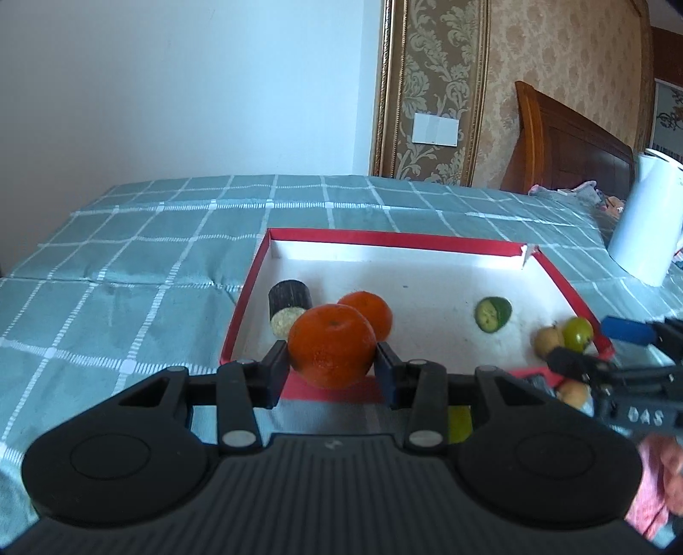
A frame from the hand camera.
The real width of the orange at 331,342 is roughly 0.04 meters.
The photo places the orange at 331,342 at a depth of 0.13 meters.
